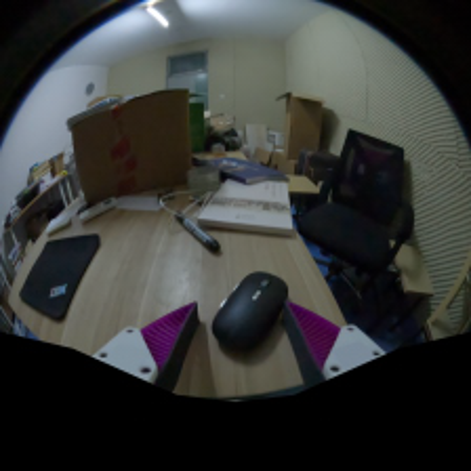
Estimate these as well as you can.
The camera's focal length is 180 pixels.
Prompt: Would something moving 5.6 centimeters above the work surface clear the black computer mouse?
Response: Yes.

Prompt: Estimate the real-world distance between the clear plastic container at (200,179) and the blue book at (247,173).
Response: 14.5 centimeters.

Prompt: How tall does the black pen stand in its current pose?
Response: 1.7 centimeters.

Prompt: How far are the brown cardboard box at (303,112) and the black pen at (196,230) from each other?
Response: 195.7 centimeters.

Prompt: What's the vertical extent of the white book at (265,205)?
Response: 1.9 centimeters.

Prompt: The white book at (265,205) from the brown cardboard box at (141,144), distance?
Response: 39.4 centimeters.

